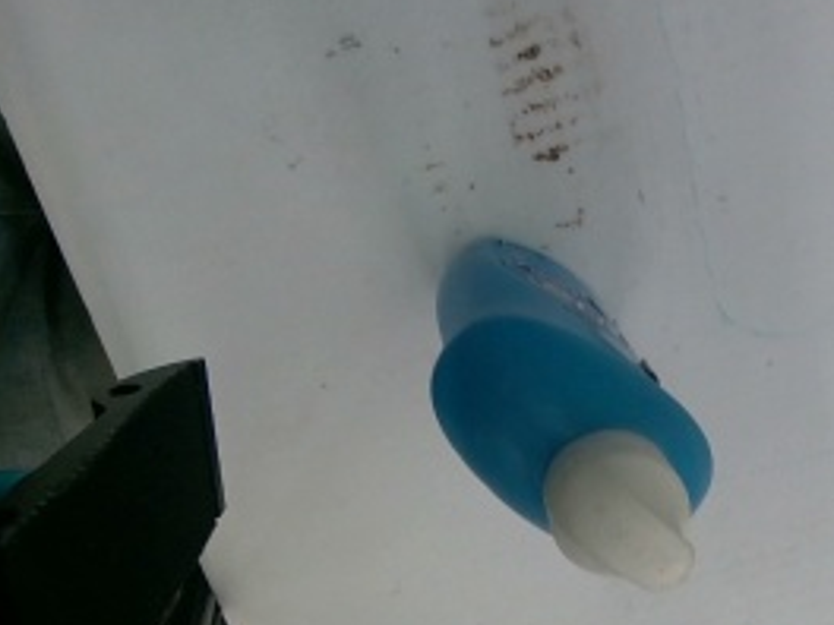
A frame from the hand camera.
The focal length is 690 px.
the white angled nozzle cap distance from viewpoint	152 millimetres
the white angled nozzle cap aperture needed	32 millimetres
